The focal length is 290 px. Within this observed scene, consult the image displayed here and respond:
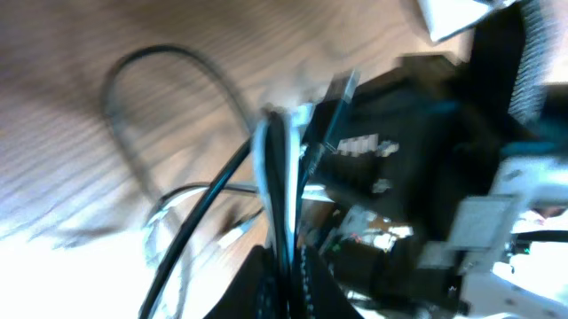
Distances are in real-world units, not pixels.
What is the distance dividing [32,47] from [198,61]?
10.2cm

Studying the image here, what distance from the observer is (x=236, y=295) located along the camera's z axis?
0.063 metres

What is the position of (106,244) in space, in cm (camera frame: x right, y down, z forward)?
(-11.7, 5.5, 18.6)

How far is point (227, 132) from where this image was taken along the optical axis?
0.846ft

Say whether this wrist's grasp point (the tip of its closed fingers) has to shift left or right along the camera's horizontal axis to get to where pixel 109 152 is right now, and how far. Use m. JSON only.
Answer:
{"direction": "left", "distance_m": 0.111}

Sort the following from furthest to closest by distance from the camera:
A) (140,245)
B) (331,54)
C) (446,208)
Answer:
(331,54)
(140,245)
(446,208)

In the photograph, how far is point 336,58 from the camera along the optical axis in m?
0.398

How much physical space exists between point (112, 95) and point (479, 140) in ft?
0.654

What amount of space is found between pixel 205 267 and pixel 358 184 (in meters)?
0.170

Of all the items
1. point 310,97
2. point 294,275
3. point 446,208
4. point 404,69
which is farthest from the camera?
point 310,97

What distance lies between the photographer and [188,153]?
22.7 centimetres

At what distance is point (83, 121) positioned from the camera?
16.9 centimetres

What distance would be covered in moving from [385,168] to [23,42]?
0.624 ft

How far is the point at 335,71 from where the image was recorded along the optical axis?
0.397 meters

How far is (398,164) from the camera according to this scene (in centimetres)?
12.7

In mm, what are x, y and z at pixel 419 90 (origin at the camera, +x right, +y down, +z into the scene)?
(56, -29, 120)

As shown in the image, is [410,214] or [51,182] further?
[51,182]

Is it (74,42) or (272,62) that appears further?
(272,62)

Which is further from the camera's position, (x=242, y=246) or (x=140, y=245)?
(x=242, y=246)

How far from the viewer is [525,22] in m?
0.111

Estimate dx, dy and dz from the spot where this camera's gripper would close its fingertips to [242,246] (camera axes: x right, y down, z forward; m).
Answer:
(-0.042, 0.052, 0.190)

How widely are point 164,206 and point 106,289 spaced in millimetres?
64

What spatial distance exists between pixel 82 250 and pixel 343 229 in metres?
0.298

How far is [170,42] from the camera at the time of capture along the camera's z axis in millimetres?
207

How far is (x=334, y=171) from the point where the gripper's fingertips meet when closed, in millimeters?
68

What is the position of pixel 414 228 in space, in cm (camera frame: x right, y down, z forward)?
(5.8, 3.1, 13.0)

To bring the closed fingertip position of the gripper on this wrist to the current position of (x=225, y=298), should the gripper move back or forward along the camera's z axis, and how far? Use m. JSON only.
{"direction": "back", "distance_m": 0.033}
